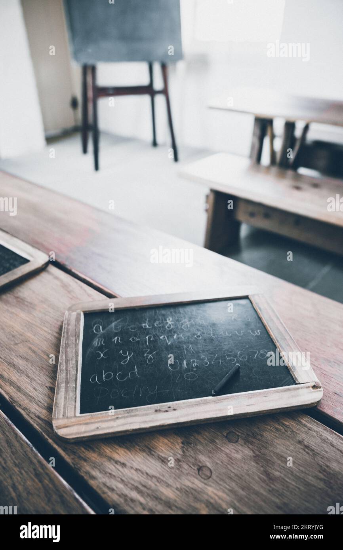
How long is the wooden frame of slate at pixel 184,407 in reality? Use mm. Around 264 mm, longest side.
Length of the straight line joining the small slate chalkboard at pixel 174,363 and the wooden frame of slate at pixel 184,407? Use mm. Roughly 51 mm.
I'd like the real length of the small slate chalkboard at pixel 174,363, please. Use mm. Maybe 266 mm.
